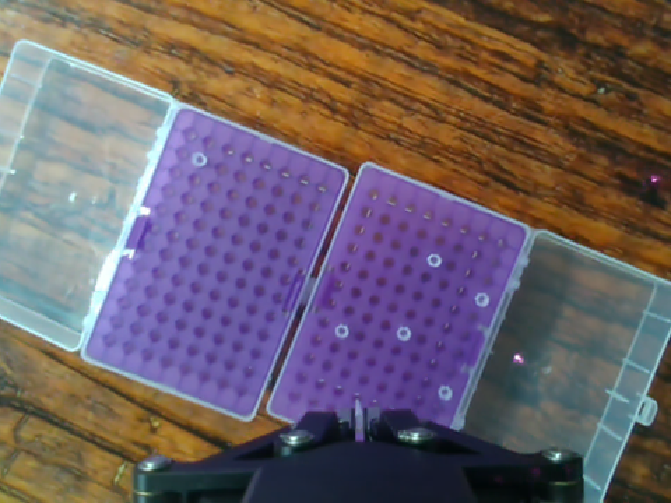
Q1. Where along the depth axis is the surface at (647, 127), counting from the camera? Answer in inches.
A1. 12.4 inches from the camera.

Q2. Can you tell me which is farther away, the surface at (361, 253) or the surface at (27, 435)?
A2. I'd go with the surface at (27, 435).

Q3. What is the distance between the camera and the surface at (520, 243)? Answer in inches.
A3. Depth: 10.9 inches.

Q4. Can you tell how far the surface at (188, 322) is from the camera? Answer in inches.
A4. Its depth is about 11.2 inches.

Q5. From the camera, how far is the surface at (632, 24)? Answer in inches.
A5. I'd say 12.4 inches.

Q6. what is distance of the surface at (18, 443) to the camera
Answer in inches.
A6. 13.2 inches or so.

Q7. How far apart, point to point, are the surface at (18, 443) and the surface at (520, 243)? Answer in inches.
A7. It's about 10.7 inches.

